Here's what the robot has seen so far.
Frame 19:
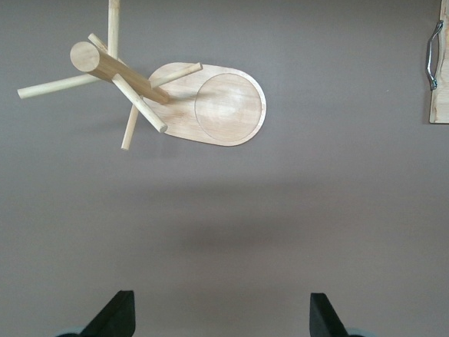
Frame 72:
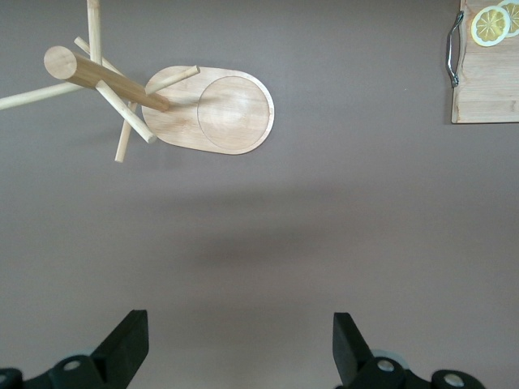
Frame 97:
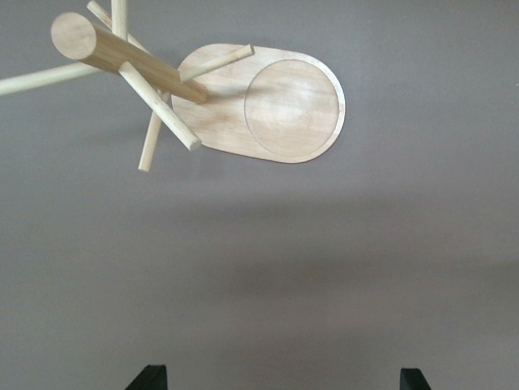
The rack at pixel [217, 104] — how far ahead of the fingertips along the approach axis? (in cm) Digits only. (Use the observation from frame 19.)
37.2

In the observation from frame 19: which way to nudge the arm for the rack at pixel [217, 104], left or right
left

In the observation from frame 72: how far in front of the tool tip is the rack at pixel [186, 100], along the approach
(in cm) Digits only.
35.7

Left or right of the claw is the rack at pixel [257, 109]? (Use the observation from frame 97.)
left

